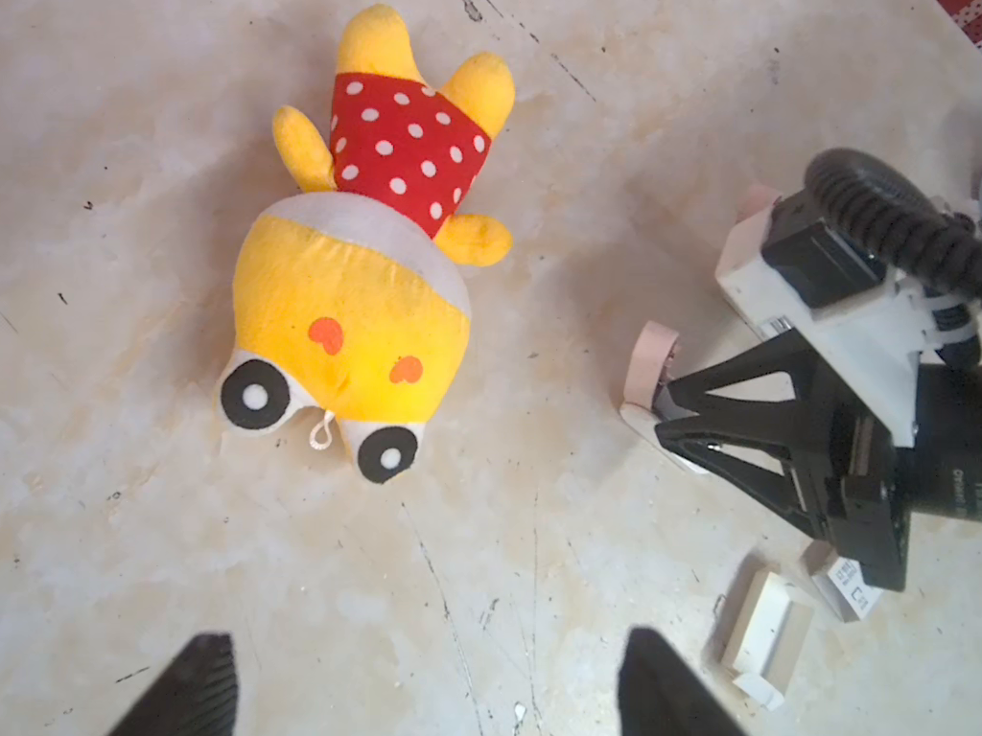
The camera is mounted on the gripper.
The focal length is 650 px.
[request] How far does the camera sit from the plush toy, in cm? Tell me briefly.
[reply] 27.7 cm, roughly.
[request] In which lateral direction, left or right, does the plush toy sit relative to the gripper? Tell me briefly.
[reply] Left, I think.
